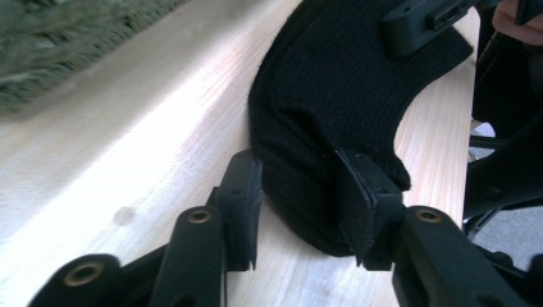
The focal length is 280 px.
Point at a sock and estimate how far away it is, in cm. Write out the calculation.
Location: (332, 94)
Edge pixels: (255, 78), (392, 139)
Size in the image = √((392 − 255)² + (139 − 78)²) = 150 px
Real size ≈ 7.4 cm
Depth = focal length × real size ÷ size in the image = 280 × 7.4 ÷ 150 = 13.8 cm
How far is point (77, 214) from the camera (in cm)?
8.8
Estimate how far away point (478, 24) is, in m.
0.304
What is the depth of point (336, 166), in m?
0.098
